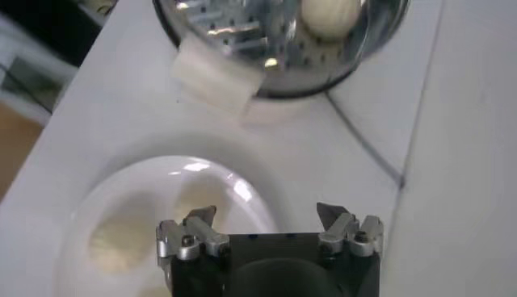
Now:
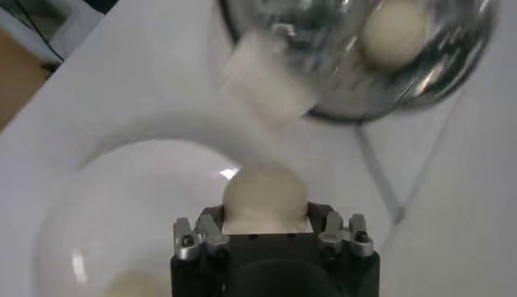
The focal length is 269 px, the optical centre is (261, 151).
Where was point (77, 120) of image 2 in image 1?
[77, 159]
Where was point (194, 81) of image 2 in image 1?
[173, 98]
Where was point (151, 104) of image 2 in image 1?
[139, 128]
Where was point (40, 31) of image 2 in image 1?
[43, 104]
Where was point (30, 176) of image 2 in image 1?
[46, 219]
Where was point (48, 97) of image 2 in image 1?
[48, 145]
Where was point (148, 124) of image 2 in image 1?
[140, 147]
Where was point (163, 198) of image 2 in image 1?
[170, 211]
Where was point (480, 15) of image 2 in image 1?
out of view
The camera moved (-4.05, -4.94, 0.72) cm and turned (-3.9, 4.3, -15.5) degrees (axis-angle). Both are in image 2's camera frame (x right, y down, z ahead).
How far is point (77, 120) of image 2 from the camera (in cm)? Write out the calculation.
In image 1: (77, 159)
Lens distortion: small
Without the rotation = (77, 159) rotated by (3.9, -4.3, 15.5) degrees = (52, 85)
Disparity in y = 85 - 120 = -35 px
Pixels from centre = 85 - 151 = -66 px
Depth = (focal length * move down - pixels from centre * move ahead) / disparity = (269 * (-4.94) - (-66) * 0.72) / (-35) = (-1328.86 - (-47.52)) / (-35) = -1281.34 / (-35) = 36.6 cm
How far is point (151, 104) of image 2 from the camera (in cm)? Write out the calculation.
In image 1: (139, 128)
Lens distortion: small
Without the rotation = (139, 128) rotated by (3.9, -4.3, 15.5) degrees = (126, 72)
Disparity in y = 72 - 104 = -32 px
Pixels from centre = 72 - 151 = -79 px
Depth = (focal length * move down - pixels from centre * move ahead) / disparity = (269 * (-4.94) - (-79) * 0.72) / (-32) = (-1328.86 - (-56.88)) / (-32) = -1271.98 / (-32) = 39.7 cm
